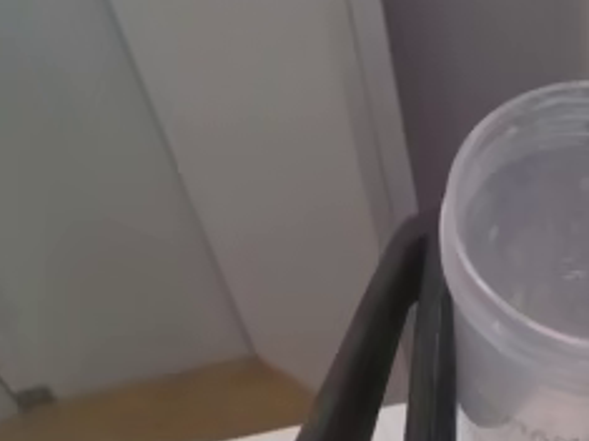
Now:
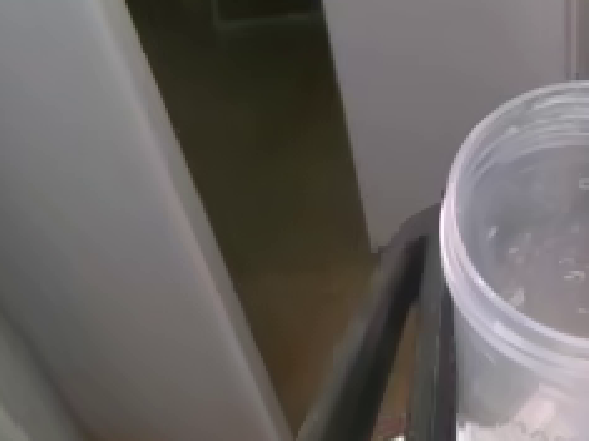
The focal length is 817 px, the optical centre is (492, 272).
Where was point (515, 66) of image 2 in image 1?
out of view
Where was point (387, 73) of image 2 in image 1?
out of view
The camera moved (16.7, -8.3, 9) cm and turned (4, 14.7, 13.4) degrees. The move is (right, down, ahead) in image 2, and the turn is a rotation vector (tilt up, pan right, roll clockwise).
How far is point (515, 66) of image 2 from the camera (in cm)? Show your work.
Same point in image 1: out of view, so can't triangulate
Estimated depth: about 139.4 cm
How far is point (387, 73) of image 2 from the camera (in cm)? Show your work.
Same point in image 1: out of view, so can't triangulate
Estimated depth: about 132.5 cm
